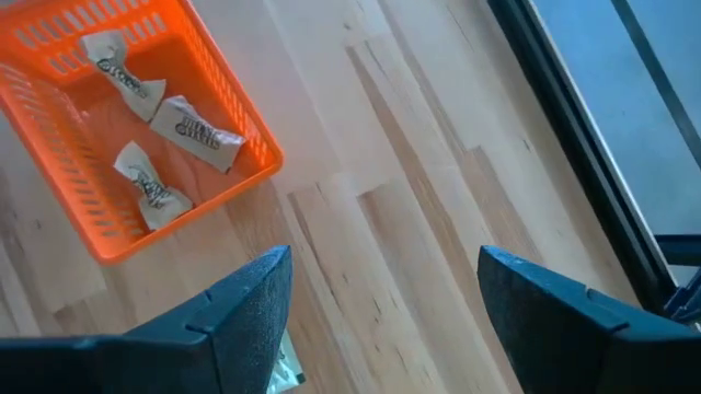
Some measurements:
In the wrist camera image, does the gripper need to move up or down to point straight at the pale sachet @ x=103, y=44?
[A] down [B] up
[B]

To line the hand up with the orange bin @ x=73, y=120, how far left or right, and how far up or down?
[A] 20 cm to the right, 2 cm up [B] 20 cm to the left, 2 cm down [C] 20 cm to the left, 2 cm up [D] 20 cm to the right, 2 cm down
[C]

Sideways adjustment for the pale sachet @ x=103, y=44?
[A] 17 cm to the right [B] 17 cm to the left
[B]

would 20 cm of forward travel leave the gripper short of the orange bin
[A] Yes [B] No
[B]

